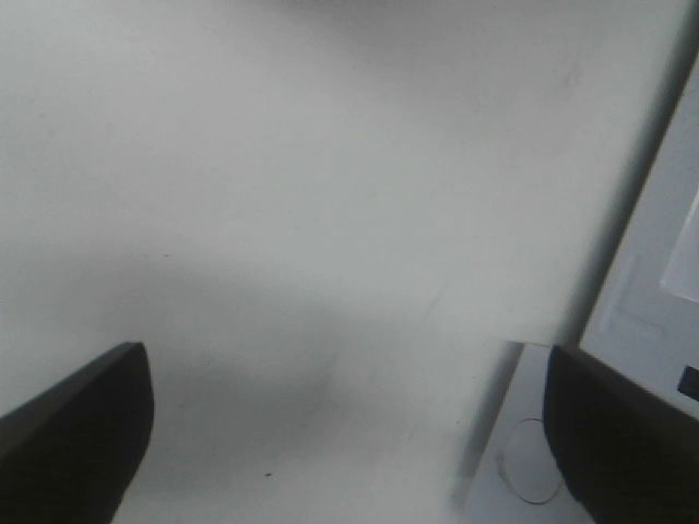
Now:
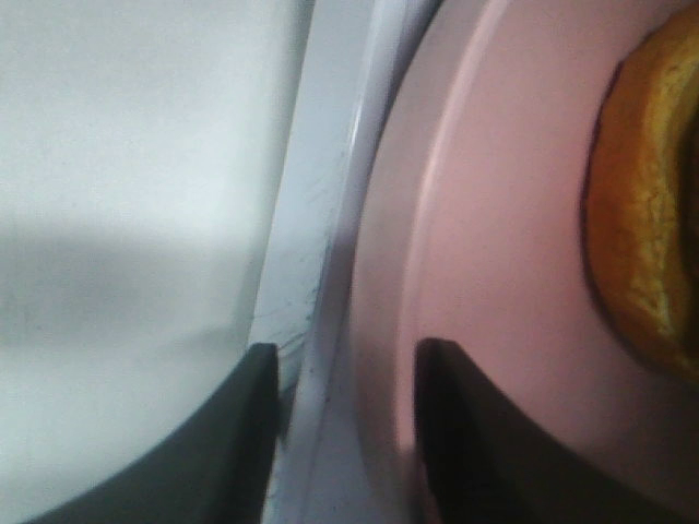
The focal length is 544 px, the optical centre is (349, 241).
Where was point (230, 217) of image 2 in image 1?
[661, 42]
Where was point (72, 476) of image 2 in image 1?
[574, 157]
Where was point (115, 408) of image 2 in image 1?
[596, 129]
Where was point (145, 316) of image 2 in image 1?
[618, 84]
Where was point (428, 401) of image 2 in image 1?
on the gripper
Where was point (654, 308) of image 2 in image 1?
out of view
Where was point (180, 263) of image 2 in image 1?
[637, 60]
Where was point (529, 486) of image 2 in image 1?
on the gripper
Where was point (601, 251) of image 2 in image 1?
out of view
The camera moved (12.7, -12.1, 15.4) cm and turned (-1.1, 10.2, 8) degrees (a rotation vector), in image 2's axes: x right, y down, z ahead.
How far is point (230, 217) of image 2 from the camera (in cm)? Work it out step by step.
Match in image 1: (661, 42)
Lens distortion: small
Corrected for the turn = (661, 42) rotated by (1.1, -10.2, -8) degrees = (517, 13)
Shift in x = 517 - 230 = 287 px
Pixels from centre = 517 - 349 = 168 px
Depth = (focal length * move right - pixels from centre * move ahead) / shift = (544 * 12.7 - 168 * 15.4) / 287 = (6908.8 - 2587.2) / 287 = 4321.6 / 287 = 15.1 cm
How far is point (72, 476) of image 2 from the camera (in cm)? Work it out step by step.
Match in image 1: (574, 157)
Lens distortion: small
Corrected for the turn = (574, 157) rotated by (1.1, -10.2, -8) degrees = (455, 128)
Shift in x = 455 - 72 = 383 px
Pixels from centre = 455 - 349 = 106 px
Depth = (focal length * move right - pixels from centre * move ahead) / shift = (544 * 12.7 - 106 * 15.4) / 383 = (6908.8 - 1632.4) / 383 = 5276.4 / 383 = 13.8 cm
